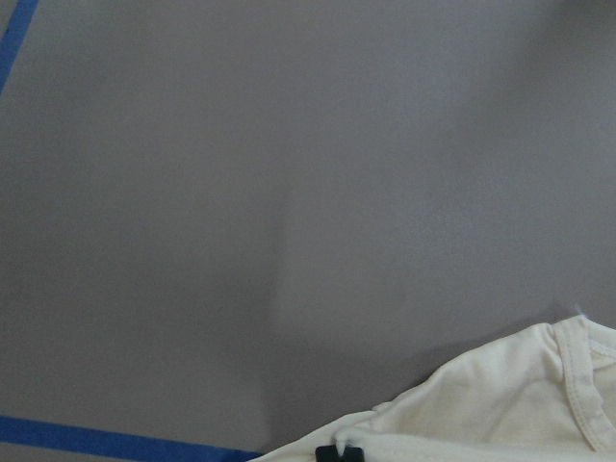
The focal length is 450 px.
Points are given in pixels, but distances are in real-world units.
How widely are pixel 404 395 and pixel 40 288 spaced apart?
17.7 cm

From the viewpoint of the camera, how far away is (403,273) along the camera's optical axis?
0.779 feet

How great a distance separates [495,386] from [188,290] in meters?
0.16

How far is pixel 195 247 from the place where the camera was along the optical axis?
22.1 cm

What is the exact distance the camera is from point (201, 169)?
0.763 ft

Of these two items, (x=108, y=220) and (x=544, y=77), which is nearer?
(x=108, y=220)

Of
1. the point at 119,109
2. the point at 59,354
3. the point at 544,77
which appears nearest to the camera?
the point at 59,354

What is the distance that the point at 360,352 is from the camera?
0.22m

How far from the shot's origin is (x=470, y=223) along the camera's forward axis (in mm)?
253

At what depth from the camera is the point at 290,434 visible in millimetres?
206

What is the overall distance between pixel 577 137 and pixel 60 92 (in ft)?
0.99

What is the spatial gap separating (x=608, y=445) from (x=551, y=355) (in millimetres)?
53

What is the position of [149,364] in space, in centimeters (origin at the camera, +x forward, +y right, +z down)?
(20.4, -7.2, 5.9)

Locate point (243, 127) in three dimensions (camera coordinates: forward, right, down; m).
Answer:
(0.243, -0.036, -0.058)

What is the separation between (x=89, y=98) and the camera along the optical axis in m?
0.23

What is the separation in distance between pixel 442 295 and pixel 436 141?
0.09 meters

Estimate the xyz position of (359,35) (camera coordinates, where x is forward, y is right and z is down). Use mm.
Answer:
(273, 31, -121)

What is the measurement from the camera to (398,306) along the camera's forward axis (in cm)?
23.2

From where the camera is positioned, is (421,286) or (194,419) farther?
(421,286)

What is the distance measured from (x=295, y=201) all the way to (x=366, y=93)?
0.08 meters

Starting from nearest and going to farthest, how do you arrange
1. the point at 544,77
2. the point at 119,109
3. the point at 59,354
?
the point at 59,354
the point at 119,109
the point at 544,77

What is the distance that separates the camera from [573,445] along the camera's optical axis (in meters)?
0.23

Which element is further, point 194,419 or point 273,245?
point 273,245
